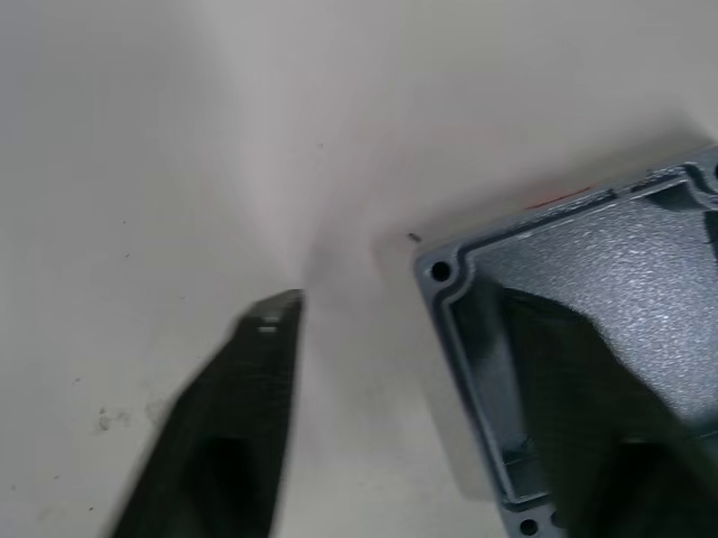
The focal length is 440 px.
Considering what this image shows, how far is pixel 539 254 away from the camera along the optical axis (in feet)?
0.32

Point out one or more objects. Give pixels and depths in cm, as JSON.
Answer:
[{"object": "lid", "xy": [585, 281], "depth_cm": 9.6}]

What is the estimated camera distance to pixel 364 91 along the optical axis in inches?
4.05

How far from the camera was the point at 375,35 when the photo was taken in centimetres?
10.1

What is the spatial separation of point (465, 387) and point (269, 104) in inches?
3.06

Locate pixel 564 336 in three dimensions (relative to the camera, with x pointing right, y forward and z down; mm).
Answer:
(33, 72, 11)

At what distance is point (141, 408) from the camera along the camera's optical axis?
11.5 cm

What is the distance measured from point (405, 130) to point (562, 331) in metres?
0.06

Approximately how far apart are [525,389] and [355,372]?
0.04m

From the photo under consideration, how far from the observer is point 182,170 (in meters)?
0.11

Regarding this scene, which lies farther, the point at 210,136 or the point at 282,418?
the point at 210,136

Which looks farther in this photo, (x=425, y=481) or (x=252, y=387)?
(x=425, y=481)

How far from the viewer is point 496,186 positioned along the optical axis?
102 mm

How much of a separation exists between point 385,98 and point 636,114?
56mm

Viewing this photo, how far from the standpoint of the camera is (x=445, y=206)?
104 millimetres

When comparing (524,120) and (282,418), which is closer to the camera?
(282,418)

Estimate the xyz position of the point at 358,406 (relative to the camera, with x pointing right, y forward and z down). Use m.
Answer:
(-0.001, 0.110, 0.035)

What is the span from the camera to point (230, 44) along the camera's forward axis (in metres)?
0.10
